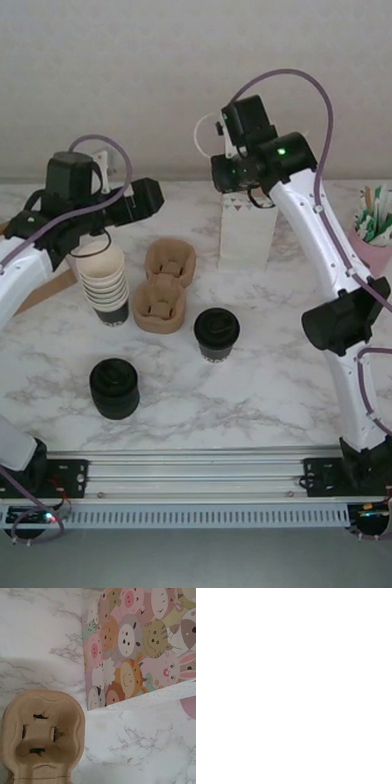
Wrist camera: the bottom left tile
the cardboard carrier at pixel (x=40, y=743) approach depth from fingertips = 138 millimeters
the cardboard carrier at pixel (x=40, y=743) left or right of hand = left
